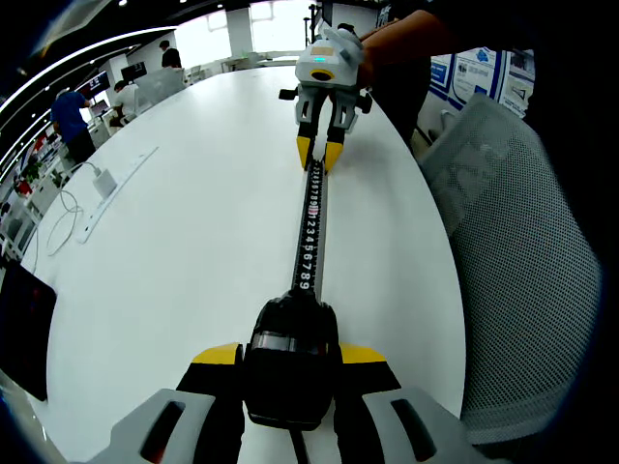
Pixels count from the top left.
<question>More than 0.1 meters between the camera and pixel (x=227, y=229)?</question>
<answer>Yep.</answer>
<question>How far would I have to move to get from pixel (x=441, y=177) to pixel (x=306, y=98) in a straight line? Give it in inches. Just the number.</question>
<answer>10.0</answer>
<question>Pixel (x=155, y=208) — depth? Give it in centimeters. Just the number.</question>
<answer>25.2</answer>
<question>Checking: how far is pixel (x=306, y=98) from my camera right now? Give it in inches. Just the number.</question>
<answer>9.1</answer>
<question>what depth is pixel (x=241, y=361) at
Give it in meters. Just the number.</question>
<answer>0.085</answer>
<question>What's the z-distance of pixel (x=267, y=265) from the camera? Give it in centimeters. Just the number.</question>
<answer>19.9</answer>
